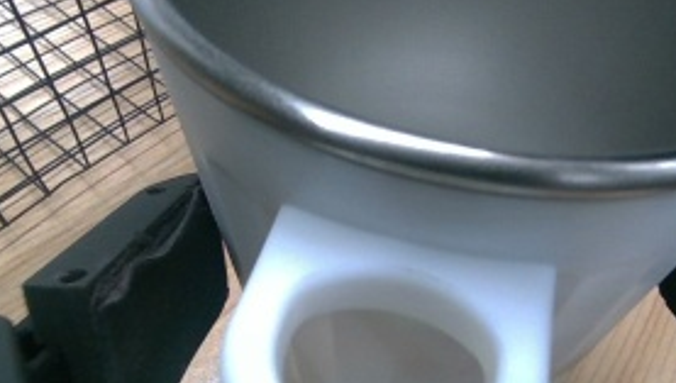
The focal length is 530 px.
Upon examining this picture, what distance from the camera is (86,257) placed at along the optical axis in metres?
0.073

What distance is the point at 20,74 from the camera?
205mm

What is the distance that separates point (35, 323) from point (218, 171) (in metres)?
0.030

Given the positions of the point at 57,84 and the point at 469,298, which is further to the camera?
the point at 57,84

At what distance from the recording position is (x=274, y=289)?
52mm

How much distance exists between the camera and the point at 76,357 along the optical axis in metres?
0.069

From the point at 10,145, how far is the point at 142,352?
0.456ft

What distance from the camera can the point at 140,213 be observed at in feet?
0.274

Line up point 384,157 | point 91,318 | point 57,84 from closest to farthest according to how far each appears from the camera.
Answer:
point 384,157, point 91,318, point 57,84

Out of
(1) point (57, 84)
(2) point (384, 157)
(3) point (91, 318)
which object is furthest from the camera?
(1) point (57, 84)

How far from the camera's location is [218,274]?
9.4cm

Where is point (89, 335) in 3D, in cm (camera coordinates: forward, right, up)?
(6.7, -3.0, -1.7)

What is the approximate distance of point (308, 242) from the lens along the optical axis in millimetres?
54

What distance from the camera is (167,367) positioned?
8.0cm

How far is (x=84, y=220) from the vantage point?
165 millimetres

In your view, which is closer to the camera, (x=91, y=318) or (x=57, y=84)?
(x=91, y=318)

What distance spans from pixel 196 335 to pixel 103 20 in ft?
0.596

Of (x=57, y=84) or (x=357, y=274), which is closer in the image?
(x=357, y=274)

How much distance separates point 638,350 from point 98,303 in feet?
0.428

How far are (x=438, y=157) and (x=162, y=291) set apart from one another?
2.01 inches

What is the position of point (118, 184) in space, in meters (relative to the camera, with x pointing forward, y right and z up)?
(0.174, -0.067, 0.002)

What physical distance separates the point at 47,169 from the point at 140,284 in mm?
123

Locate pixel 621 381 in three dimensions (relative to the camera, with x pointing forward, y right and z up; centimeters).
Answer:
(12.7, 7.3, -5.0)
